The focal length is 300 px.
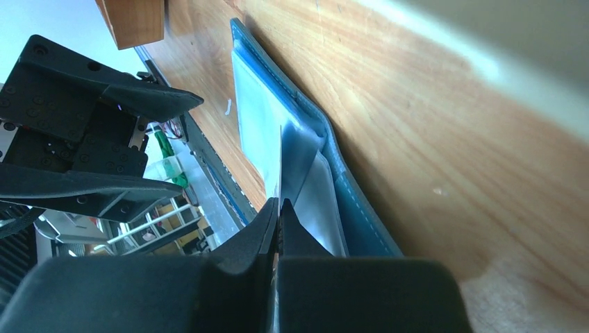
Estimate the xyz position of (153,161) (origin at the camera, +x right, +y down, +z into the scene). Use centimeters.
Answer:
(-46.0, -0.9, 99.2)

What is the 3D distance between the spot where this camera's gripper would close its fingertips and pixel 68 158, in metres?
0.182

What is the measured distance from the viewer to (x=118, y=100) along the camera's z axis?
0.757 ft

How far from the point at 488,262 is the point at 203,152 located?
0.412 meters

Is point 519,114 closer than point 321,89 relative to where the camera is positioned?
Yes

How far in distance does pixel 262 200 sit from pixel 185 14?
169 mm

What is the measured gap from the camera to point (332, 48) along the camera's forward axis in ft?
0.345

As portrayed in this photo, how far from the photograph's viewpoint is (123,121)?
0.849 feet

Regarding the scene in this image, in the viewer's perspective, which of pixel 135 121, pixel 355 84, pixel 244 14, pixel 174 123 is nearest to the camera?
pixel 355 84

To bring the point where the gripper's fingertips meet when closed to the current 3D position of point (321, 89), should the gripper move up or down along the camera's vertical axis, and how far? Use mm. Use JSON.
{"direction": "up", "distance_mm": 50}

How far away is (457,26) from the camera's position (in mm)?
66

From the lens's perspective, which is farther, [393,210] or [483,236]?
[393,210]

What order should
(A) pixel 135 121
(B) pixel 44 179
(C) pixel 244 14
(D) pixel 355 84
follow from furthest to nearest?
(A) pixel 135 121, (B) pixel 44 179, (C) pixel 244 14, (D) pixel 355 84

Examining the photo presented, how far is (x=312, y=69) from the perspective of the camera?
0.120 meters

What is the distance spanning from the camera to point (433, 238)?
9.9cm

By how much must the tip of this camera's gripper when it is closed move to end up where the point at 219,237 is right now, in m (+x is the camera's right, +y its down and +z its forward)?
(-0.185, 0.172, 0.636)

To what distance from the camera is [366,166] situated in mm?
116

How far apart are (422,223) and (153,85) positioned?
0.640 ft

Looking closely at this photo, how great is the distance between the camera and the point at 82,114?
22.4cm

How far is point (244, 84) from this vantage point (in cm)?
16.7

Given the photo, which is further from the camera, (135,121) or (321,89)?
(135,121)

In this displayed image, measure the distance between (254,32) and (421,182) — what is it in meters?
0.110

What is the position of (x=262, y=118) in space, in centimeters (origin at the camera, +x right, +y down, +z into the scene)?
(-1.7, -2.6, 17.1)

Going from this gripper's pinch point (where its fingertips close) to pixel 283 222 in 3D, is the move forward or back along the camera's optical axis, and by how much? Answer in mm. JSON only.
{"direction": "back", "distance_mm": 40}

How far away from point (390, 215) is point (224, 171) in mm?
286

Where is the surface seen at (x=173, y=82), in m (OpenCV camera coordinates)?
(-0.169, -0.119, 0.427)

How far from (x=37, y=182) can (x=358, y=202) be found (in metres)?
0.198
